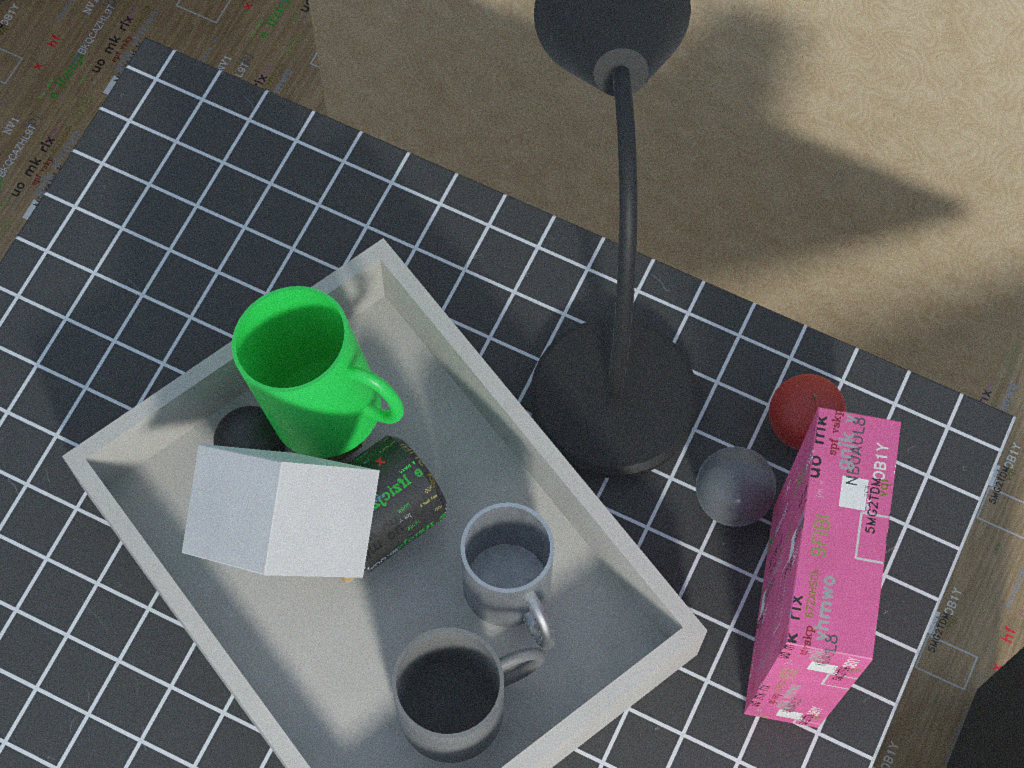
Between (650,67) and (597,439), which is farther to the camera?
(597,439)

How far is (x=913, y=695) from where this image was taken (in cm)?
220.3

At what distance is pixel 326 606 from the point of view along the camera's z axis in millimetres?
1461

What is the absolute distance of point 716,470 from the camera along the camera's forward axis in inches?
57.00

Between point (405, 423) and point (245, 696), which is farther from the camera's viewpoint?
point (405, 423)

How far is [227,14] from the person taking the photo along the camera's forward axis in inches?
99.75

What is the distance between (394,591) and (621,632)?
17.8cm

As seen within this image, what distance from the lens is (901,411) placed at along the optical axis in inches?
60.12

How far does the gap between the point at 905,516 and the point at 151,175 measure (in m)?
0.684

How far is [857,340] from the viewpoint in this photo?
214.0 cm

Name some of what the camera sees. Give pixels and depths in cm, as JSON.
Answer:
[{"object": "mug", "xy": [297, 355], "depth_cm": 146.4}]

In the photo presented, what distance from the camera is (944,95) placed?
165.0cm

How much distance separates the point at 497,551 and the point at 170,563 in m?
0.254

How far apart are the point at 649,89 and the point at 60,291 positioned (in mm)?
631

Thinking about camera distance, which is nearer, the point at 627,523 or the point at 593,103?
the point at 627,523

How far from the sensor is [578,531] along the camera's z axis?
1.480m

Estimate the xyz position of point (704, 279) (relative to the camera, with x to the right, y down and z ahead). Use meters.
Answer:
(0.222, -0.120, 2.181)

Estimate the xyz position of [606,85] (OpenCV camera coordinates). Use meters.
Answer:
(0.069, -0.217, 1.376)
